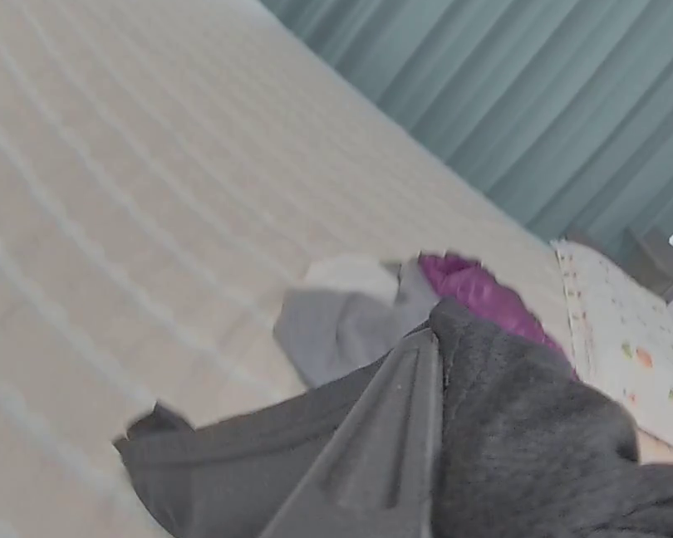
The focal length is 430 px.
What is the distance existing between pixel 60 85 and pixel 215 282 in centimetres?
32.9

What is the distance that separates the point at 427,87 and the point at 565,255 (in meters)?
0.791

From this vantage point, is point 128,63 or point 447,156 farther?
point 447,156

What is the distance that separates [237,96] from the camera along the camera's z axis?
2.527ft

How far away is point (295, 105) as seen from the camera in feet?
2.984

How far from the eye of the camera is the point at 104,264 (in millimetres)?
411

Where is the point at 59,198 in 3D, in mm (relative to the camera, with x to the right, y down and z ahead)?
(-281, -51, 415)

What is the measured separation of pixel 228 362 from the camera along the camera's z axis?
0.426 metres

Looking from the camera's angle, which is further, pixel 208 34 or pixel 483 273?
pixel 208 34

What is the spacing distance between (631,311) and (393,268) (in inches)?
29.14

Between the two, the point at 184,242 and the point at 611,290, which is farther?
the point at 611,290

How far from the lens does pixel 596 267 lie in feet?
3.539

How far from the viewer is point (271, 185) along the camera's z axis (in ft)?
2.161

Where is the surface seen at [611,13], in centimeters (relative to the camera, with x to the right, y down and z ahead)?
(94.1, -85.1, 110.0)

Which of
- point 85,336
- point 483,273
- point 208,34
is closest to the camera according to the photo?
point 85,336

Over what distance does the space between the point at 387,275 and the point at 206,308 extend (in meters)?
0.247

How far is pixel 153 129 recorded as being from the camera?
0.568m

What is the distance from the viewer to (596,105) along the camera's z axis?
1.277 meters

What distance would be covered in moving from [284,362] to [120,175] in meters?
0.273

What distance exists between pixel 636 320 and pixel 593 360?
284 mm

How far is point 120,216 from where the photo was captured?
17.90 inches

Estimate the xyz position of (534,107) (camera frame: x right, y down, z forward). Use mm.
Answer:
(708, -561, 1363)

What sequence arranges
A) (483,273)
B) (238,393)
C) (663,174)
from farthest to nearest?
(663,174), (483,273), (238,393)
